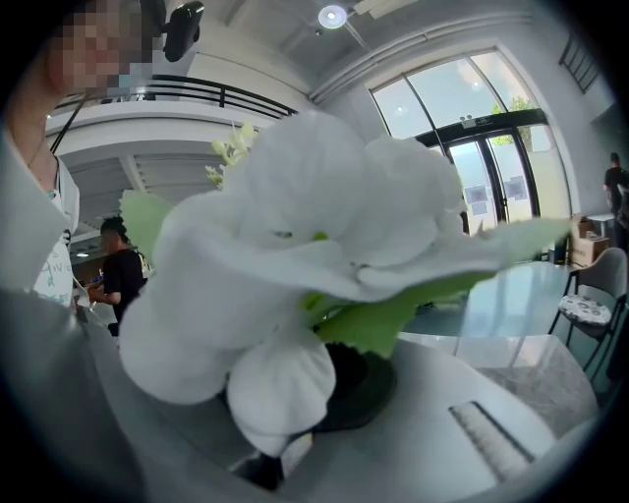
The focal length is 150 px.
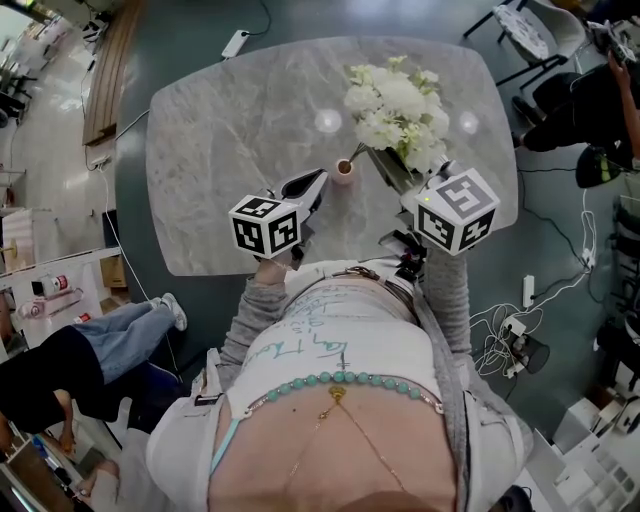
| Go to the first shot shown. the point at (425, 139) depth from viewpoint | 2.13 m |
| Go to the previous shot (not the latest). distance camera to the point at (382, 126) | 2.47 m |
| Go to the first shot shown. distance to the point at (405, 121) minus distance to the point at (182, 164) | 0.62 m |
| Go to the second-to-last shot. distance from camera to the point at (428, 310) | 1.45 m |
